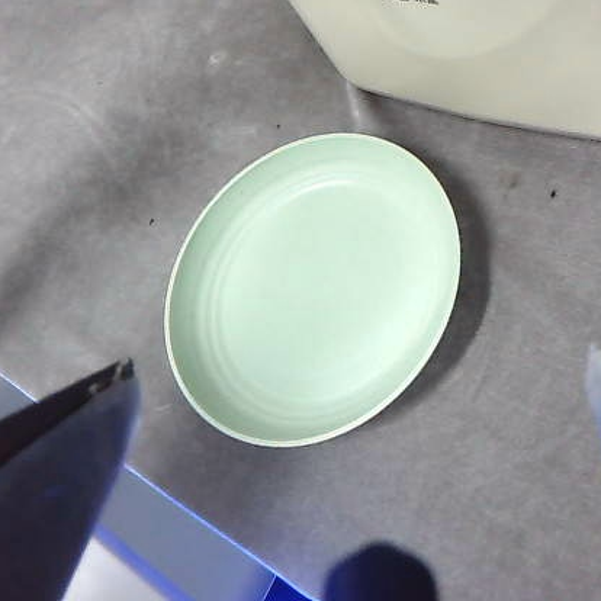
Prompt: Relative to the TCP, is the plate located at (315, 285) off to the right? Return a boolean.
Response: False

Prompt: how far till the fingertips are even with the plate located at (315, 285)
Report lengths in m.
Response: Roughly 0.259 m ahead of the tips.

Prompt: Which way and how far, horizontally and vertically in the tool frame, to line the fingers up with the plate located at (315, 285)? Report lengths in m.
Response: Move 0.034 m to the left and 0.096 m down.

